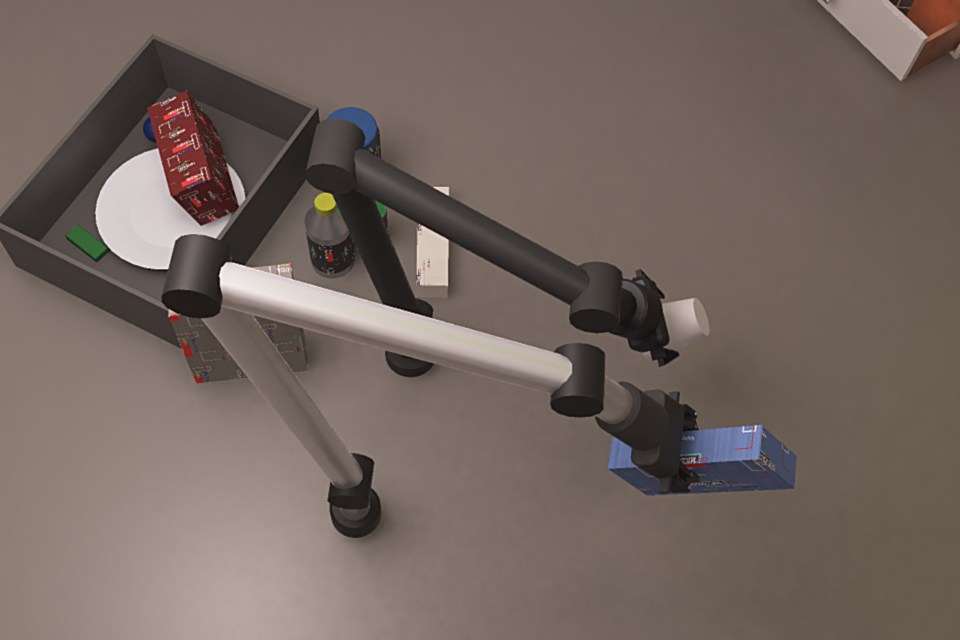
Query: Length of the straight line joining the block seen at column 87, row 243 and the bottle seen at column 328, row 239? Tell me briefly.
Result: Close to 1.3 feet.
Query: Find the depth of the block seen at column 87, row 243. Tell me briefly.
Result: Maybe 5.7 feet.
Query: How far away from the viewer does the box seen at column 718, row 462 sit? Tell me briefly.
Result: Roughly 4.1 feet from the viewpoint.
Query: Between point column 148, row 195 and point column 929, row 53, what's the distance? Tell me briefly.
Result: approx 4.3 feet
